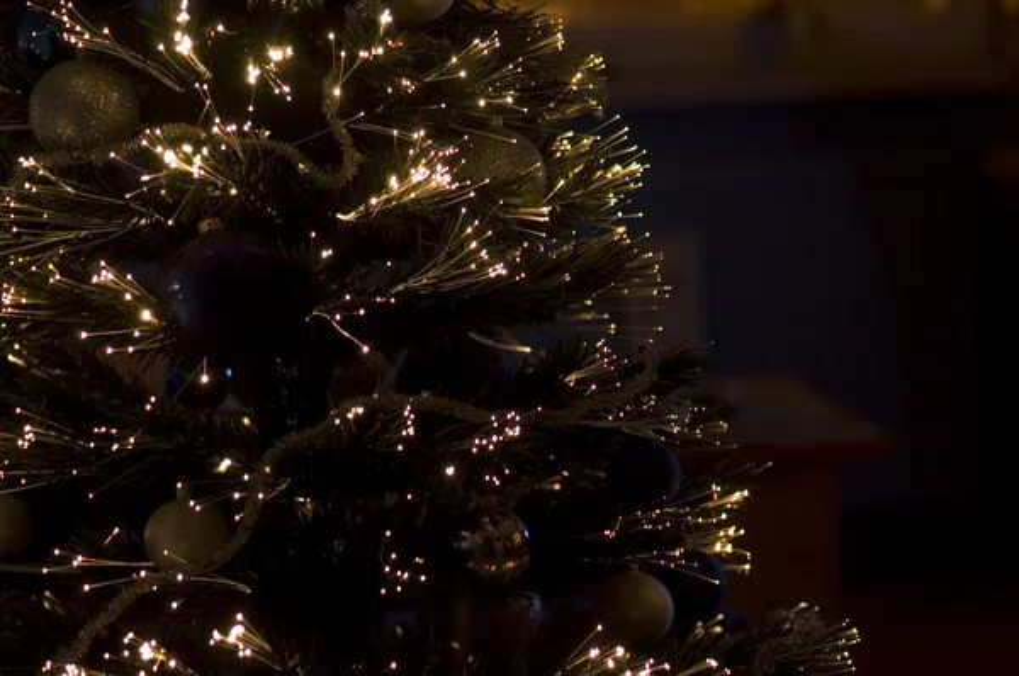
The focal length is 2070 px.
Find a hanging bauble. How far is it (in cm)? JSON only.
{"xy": [233, 296], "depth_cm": 112.6}
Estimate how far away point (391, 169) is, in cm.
120.0
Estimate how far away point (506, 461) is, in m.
1.30
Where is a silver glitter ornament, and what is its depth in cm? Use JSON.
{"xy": [84, 107], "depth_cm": 117.0}
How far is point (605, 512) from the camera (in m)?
1.30
